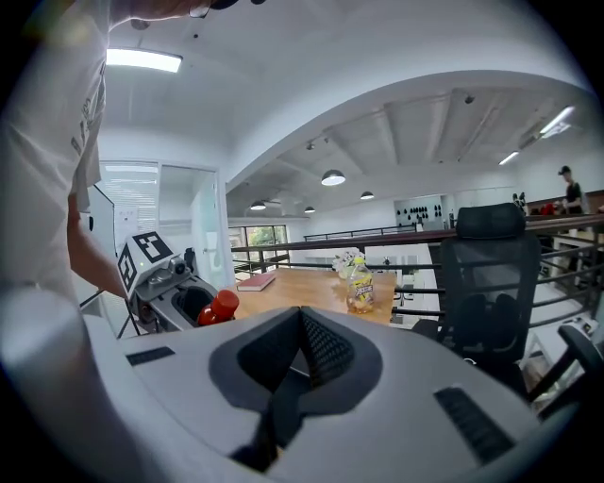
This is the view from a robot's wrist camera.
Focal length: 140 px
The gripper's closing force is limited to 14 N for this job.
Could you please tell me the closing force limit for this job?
The closing force limit is 14 N.
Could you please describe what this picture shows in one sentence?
A wide-angle view past a grey and black gripper shows a person holding another gripper device near a wooden table, with an office chair and a railing overlooking a large indoor space.
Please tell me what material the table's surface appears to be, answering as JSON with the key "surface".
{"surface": "wood"}
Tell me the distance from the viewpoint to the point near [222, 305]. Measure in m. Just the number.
0.15
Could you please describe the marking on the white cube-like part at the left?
It has black-and-white square markers printed on its faces.
